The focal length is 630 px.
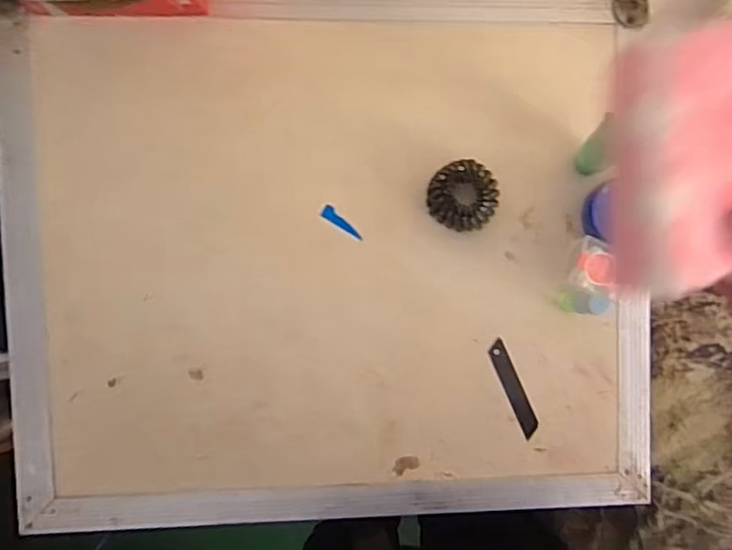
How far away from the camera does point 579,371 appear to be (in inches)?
22.98

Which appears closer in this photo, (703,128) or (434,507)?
(703,128)

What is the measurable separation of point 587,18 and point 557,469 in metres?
0.44

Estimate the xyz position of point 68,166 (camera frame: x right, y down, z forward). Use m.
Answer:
(-0.253, -0.089, 0.614)

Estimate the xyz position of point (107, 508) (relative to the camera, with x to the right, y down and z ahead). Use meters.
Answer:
(-0.241, 0.227, 0.630)

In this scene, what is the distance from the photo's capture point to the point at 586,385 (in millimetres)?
584

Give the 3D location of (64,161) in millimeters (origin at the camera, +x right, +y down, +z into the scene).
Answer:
(-256, -94, 615)

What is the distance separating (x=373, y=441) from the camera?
60.3 centimetres

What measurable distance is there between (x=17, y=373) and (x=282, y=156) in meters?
0.32

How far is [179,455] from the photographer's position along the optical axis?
0.63 meters

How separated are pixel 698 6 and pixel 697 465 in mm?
511

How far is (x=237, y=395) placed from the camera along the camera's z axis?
61.9 centimetres

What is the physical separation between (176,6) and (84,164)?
0.522ft

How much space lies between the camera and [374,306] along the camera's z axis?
60.5 cm

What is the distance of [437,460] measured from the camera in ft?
1.95

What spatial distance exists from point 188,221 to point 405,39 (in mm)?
267

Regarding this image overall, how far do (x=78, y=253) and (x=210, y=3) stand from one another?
25.6cm

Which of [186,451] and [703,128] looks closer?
[703,128]

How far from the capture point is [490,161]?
0.59 m

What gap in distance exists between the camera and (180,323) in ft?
2.03

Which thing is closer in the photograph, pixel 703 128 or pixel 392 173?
pixel 703 128
